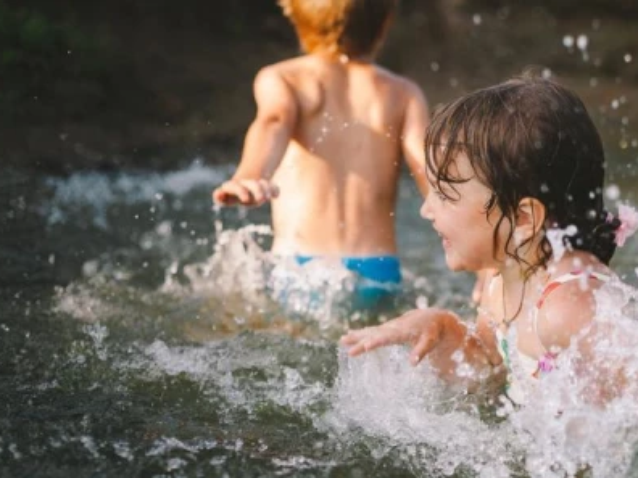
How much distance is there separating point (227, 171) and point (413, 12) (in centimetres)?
264

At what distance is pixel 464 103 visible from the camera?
2.84 meters

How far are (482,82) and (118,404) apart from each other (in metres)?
5.16

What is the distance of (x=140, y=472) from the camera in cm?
269

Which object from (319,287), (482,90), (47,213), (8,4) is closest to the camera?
(482,90)

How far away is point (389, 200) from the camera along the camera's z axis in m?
4.04

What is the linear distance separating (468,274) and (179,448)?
2.13 m

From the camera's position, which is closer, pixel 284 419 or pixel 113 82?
pixel 284 419

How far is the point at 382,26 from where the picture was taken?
163 inches

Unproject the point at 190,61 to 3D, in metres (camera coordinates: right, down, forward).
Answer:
(-0.71, -0.99, 7.28)

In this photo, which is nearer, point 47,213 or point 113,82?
point 47,213

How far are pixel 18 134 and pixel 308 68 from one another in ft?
8.31

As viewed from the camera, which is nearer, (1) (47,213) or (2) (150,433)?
(2) (150,433)

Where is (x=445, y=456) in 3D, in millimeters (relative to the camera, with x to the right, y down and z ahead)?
(271, 467, 2818)

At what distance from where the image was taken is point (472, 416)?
307cm

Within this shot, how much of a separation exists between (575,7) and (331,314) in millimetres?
5300

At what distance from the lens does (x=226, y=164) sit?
6251mm

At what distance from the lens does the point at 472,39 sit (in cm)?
831

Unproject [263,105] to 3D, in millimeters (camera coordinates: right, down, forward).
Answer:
(-171, -410, 4012)

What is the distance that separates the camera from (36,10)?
6.82 m

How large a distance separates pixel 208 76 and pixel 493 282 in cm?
421

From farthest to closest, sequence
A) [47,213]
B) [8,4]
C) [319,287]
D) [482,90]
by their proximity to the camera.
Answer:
1. [8,4]
2. [47,213]
3. [319,287]
4. [482,90]

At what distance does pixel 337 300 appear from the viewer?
3.89 m
